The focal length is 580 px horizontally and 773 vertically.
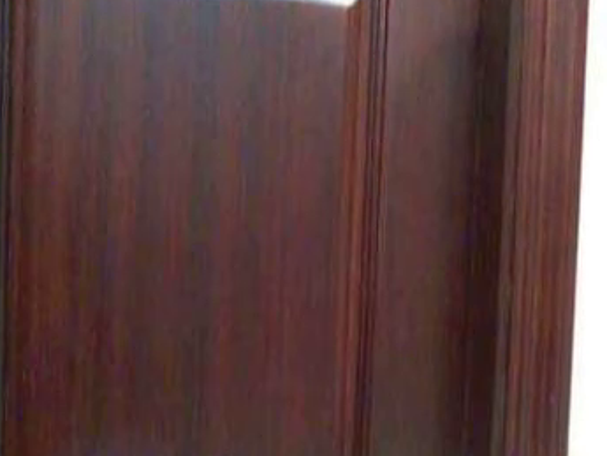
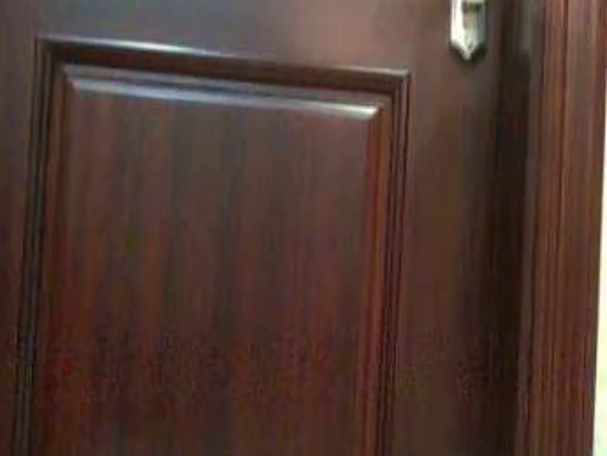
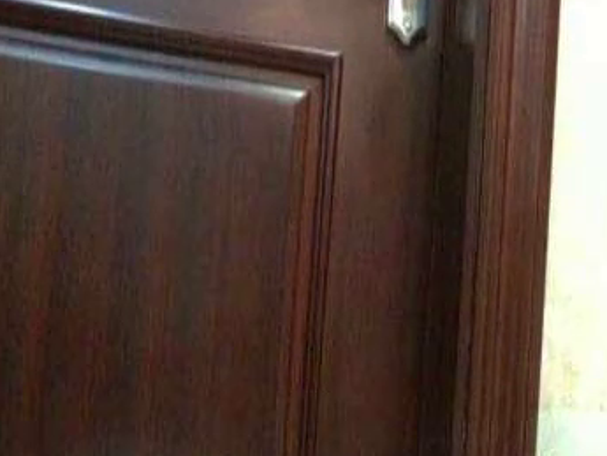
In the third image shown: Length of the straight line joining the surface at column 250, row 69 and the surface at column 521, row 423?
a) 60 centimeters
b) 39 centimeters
b)
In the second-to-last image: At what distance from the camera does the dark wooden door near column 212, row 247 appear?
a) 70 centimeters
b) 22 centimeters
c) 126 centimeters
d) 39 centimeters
a)
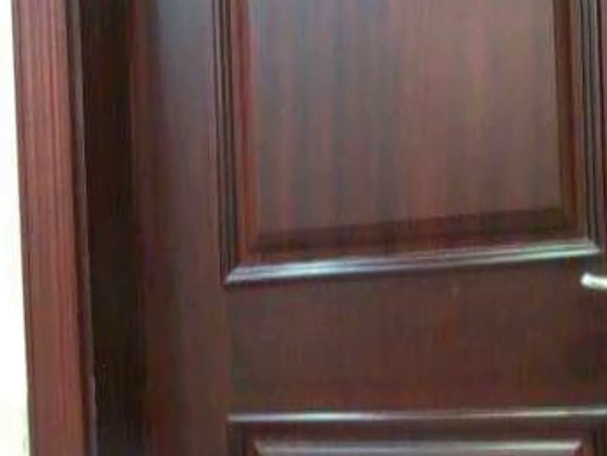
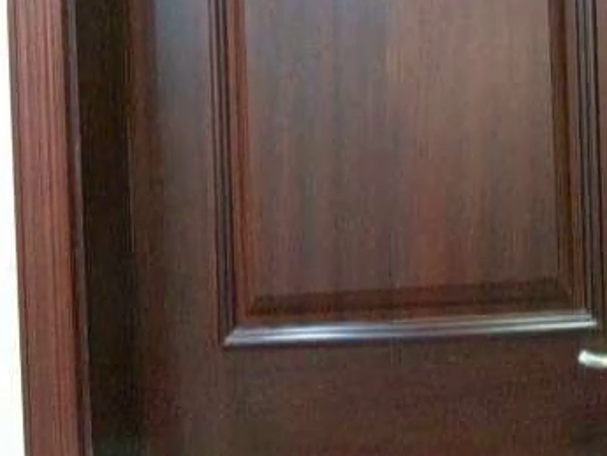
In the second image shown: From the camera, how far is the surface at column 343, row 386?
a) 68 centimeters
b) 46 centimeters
a)
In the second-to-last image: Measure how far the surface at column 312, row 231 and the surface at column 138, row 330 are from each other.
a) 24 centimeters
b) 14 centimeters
a)
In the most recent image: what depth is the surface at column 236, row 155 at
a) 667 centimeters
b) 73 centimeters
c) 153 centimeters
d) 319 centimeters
b)
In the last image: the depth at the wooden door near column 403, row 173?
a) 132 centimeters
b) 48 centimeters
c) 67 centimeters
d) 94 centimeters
c)
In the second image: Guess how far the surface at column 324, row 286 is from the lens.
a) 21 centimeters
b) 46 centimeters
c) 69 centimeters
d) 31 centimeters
c)
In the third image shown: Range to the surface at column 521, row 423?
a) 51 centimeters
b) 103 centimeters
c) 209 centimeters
a)
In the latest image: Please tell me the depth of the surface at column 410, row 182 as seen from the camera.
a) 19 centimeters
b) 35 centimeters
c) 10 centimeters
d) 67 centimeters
d)
